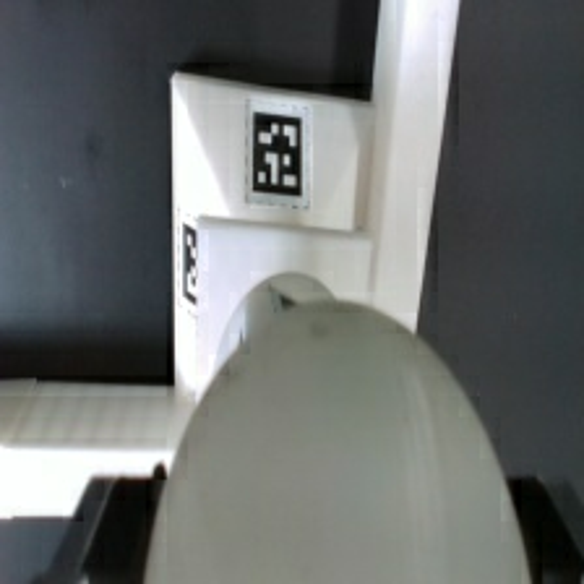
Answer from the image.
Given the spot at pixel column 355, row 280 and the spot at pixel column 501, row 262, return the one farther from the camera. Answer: the spot at pixel column 501, row 262
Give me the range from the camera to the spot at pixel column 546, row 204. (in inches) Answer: 8.2 inches
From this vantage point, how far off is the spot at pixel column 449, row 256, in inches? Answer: 8.2 inches
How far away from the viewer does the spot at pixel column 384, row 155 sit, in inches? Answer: 6.6 inches
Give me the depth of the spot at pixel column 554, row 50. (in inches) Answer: 7.6 inches
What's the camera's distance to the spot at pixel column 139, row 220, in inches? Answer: 7.3 inches
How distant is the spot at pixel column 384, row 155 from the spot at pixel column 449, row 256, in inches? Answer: 2.5 inches
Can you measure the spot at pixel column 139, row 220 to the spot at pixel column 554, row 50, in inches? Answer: 7.7 inches
